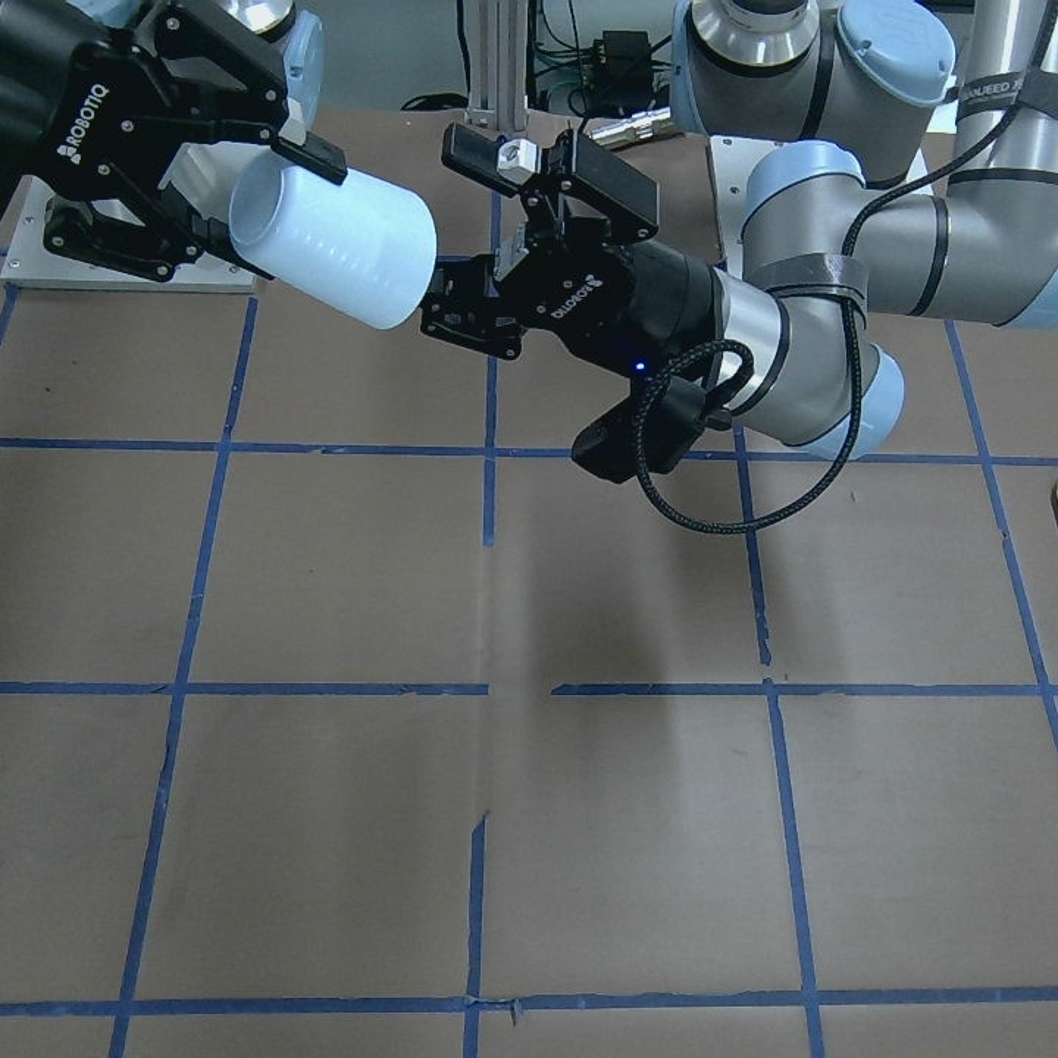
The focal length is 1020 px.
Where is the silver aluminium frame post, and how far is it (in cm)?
(498, 52), 110.9 cm
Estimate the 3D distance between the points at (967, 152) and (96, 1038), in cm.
82.9
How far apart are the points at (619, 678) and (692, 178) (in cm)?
61.4
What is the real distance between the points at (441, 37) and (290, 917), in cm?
210.7
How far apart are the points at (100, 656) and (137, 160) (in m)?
0.509
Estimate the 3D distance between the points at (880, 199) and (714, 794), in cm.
46.2
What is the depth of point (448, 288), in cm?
54.9
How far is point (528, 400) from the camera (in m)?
0.997
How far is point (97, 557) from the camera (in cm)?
90.1
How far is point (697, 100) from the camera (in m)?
0.961
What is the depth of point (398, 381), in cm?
100.3
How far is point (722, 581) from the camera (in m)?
0.911
